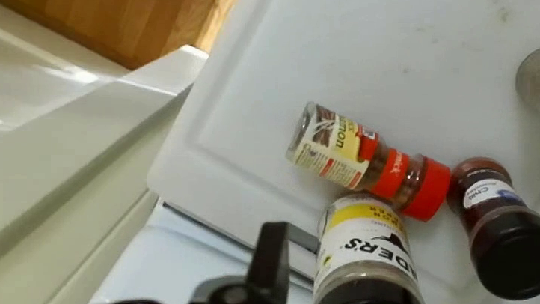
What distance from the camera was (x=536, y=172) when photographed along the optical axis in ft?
1.289

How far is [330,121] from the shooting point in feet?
1.175

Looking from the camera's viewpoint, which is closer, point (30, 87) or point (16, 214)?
point (16, 214)

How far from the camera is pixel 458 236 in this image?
41.5cm

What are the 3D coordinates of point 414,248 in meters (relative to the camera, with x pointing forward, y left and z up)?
(0.422, -0.115, -0.077)

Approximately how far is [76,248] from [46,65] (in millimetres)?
746

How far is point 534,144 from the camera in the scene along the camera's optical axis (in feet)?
1.265

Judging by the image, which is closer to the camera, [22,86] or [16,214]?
[16,214]

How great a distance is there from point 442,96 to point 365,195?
0.293 ft

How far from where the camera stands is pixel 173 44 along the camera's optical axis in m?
1.364

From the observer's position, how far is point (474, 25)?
1.198 ft

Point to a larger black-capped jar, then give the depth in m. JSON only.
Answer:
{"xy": [368, 251], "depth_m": 0.319}

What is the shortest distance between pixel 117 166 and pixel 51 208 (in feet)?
0.435

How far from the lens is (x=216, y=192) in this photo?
43.1cm

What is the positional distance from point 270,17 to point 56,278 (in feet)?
0.863

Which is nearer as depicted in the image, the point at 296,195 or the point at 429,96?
the point at 429,96

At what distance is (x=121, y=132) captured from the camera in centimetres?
68.0

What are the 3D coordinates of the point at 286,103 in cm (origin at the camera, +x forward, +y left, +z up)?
(40.0, -1.2, 3.5)
